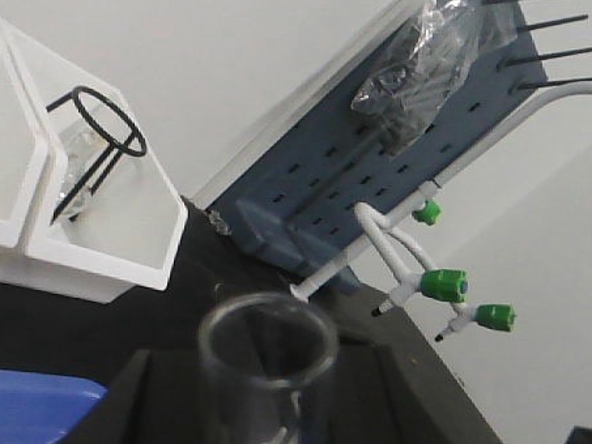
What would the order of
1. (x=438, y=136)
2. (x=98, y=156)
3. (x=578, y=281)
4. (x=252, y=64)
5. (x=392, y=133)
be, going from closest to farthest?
(x=98, y=156)
(x=252, y=64)
(x=392, y=133)
(x=438, y=136)
(x=578, y=281)

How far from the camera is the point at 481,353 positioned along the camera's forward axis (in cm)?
155.2

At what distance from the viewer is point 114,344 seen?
1.831ft

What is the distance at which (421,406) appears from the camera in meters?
0.094

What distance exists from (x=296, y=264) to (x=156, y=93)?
38.1 cm

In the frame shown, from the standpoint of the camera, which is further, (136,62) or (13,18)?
(136,62)

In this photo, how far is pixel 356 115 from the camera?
3.188 ft

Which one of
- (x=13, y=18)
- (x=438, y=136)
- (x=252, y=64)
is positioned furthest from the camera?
(x=438, y=136)

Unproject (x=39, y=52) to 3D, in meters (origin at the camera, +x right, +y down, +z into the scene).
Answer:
(-0.235, -0.155, 0.588)

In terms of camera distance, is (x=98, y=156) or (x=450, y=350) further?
(x=450, y=350)

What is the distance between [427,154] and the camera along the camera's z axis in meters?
1.165

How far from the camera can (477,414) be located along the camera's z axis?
58.40 inches

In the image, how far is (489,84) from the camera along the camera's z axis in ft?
3.577

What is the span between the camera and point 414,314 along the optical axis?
1652mm

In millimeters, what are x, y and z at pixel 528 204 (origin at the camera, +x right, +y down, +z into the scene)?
(550, -41, 1578)

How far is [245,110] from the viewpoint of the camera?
0.888m

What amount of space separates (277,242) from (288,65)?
0.272 m

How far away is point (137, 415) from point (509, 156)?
140.4 centimetres

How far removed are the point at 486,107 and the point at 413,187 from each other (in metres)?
0.190

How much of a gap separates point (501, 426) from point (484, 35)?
92.8 centimetres

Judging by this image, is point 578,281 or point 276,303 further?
point 578,281

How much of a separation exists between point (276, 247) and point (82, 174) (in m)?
0.475

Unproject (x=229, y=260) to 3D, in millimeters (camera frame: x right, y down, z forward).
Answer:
(-96, 56, 917)
